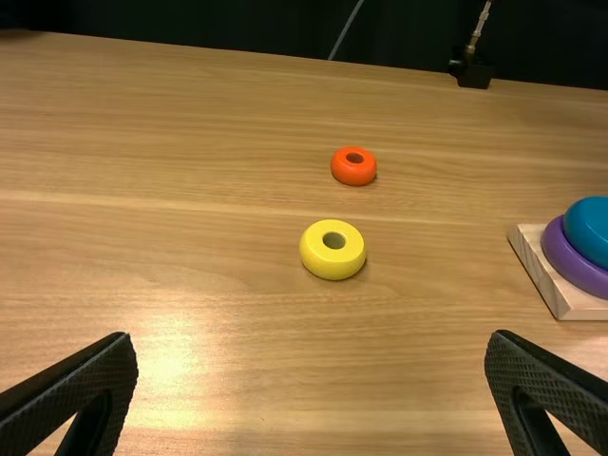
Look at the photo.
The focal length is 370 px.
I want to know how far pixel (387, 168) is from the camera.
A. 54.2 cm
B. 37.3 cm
B.

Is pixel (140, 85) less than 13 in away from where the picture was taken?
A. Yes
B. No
B.

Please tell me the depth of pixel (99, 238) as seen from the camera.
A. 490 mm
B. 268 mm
B.

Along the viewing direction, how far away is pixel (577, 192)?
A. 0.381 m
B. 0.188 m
A.

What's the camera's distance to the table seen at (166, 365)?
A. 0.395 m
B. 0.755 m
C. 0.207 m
C.

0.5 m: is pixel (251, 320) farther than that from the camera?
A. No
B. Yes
A.

